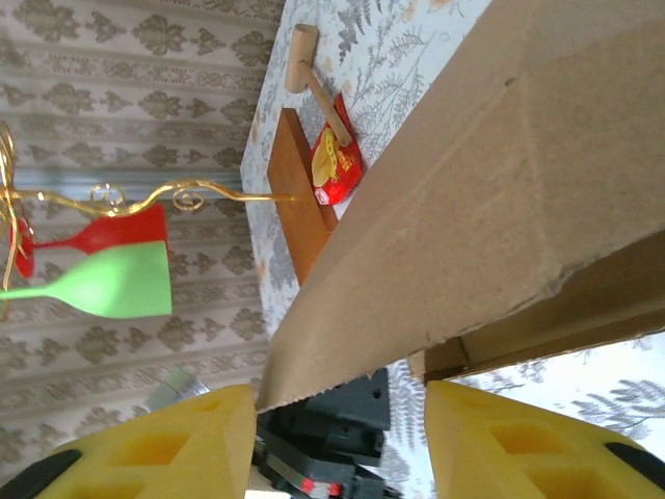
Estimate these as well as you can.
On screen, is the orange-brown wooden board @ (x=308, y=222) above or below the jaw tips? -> above
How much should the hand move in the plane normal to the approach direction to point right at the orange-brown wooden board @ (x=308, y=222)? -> 30mm left, 101mm down
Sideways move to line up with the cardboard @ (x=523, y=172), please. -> 24mm right
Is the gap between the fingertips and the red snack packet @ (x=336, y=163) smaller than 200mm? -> no
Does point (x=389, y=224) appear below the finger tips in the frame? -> no
